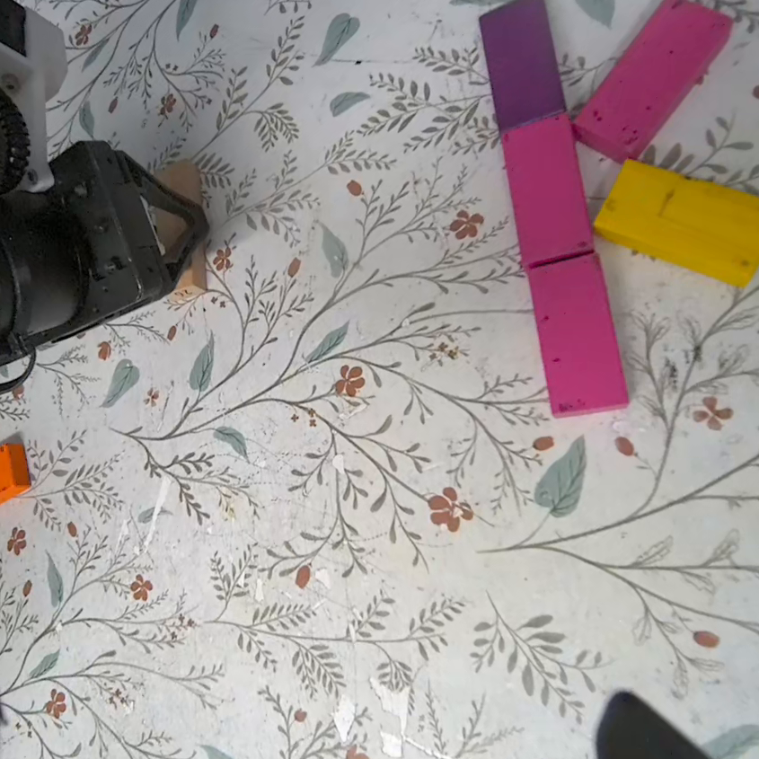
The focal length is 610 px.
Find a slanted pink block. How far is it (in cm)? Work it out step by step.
Pixel: (553, 223)
Edge pixels: (534, 121), (559, 259)
Apparent size = sqrt((559 - 534)^2 + (259 - 121)^2) = 140 px
Real size: about 6.1 cm
Depth = focal length * real size / apparent size = 610 * 6.1 / 140 = 26.6 cm
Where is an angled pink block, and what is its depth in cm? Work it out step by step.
Pixel: (679, 43)
Edge pixels: (623, 55), (682, 100)
Apparent size = sqrt((682 - 623)^2 + (100 - 55)^2) = 74 px
Real size: about 3.1 cm
Depth = focal length * real size / apparent size = 610 * 3.1 / 74 = 25.6 cm
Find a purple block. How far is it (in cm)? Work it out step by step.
Pixel: (517, 24)
Edge pixels: (508, 4), (532, 121)
Apparent size = sqrt((532 - 508)^2 + (121 - 4)^2) = 119 px
Real size: about 5.7 cm
Depth = focal length * real size / apparent size = 610 * 5.7 / 119 = 29.2 cm
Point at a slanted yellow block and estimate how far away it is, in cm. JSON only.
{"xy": [702, 226], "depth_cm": 23.8}
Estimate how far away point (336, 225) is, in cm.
32.5
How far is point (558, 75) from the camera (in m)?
0.272
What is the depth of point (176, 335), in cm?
36.1
